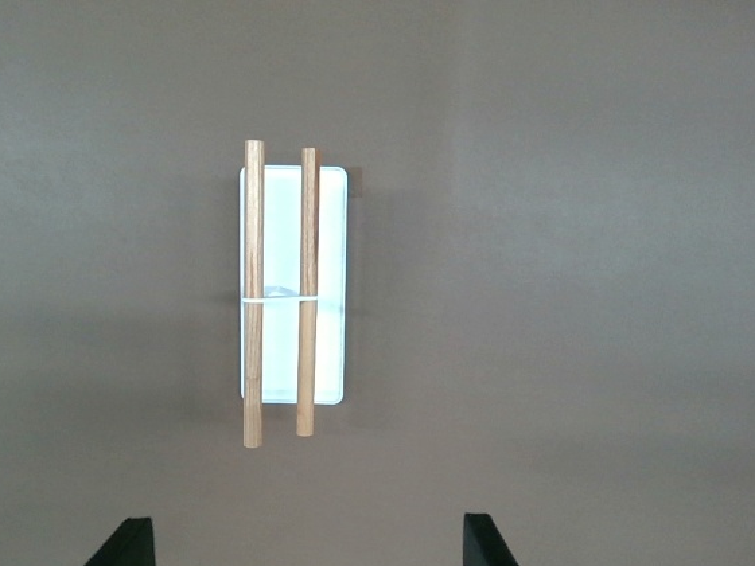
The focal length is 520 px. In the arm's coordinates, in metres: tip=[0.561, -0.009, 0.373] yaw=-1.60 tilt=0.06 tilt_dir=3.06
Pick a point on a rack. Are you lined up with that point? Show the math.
Rack: at (329, 288)
Going straight down, the gripper lands at: (335, 337)
Gap right in the picture ≈ -0.005 m
Gap up in the picture ≈ 0.050 m
Picture right, in the arm's axes = (cos(yaw), sin(yaw)) = (cos(-1.60), sin(-1.60)) = (-0.029, -1.000)
Picture up, in the arm's axes = (-sin(yaw), cos(yaw)) = (1.000, -0.029)
Move = gap right · picture right + gap up · picture up = -0.005 · (-0.029, -1.000) + 0.050 · (1.000, -0.029) = (0.050, 0.004) m
Target = tip + move = (0.561, -0.009) + (0.050, 0.004) = (0.611, -0.005) m
Length of the move = √(0.050² + 0.004²) = 0.050 m
Lined up (within 0.02 m)? 0.050 ≥ 0.02, so no
